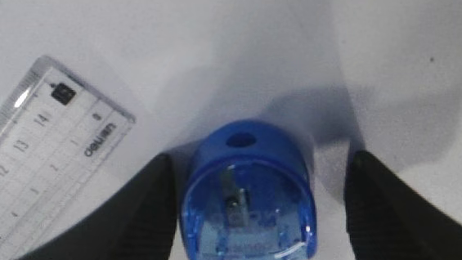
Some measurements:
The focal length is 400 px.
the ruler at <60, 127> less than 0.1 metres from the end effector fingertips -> yes
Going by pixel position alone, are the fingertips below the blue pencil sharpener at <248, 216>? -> no
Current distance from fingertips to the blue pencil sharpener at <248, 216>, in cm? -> 2 centimetres
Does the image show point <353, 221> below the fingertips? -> yes
